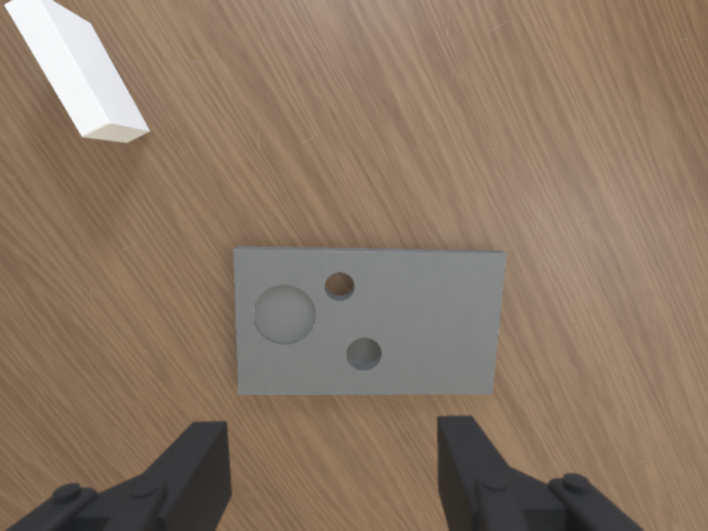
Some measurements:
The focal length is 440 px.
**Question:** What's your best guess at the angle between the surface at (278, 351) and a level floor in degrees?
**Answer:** 0

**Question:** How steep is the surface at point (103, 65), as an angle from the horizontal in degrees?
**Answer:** 90

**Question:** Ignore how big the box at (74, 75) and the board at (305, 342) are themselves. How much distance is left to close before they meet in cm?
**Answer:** 10.6

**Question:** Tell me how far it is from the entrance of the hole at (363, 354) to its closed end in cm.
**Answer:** 1.2

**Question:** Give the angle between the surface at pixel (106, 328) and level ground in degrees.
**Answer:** 0

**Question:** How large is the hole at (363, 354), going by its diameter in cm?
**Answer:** 2.9

